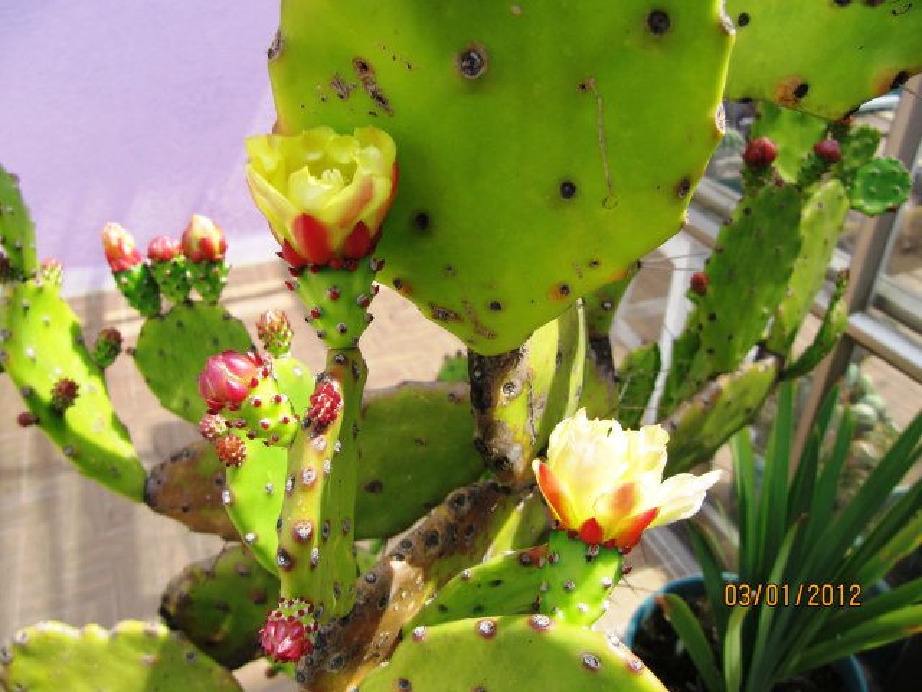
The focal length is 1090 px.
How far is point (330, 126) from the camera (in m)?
0.418
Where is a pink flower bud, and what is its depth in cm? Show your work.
Pixel: (228, 378)
Edge pixels: (203, 398), (257, 353)
Span in the image = sqrt((257 - 203)^2 + (398 - 353)^2) = 70 px
Actual span ≈ 2.9 cm
Distance from the camera = focal length * actual span / span in the image = 1090 * 2.9 / 70 = 45.2 cm
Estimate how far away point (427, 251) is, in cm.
45.4
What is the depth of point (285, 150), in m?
0.400
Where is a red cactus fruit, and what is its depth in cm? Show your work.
Pixel: (288, 630)
Edge pixels: (277, 661), (301, 599)
Span in the image = sqrt((301 - 277)^2 + (661 - 599)^2) = 66 px
Actual span ≈ 2.6 cm
Distance from the camera = focal length * actual span / span in the image = 1090 * 2.6 / 66 = 42.9 cm
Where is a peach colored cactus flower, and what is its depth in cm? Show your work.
Pixel: (614, 482)
Edge pixels: (535, 460), (700, 503)
Span in the image = sqrt((700 - 535)^2 + (503 - 460)^2) = 171 px
Actual span ≈ 6.5 cm
Distance from the camera = focal length * actual span / span in the image = 1090 * 6.5 / 171 = 41.4 cm
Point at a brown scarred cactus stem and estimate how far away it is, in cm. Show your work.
Pixel: (323, 493)
Edge pixels: (317, 617), (337, 352)
Span in the image = sqrt((337 - 317)^2 + (617 - 352)^2) = 266 px
Actual span ≈ 10.9 cm
Distance from the camera = focal length * actual span / span in the image = 1090 * 10.9 / 266 = 44.7 cm
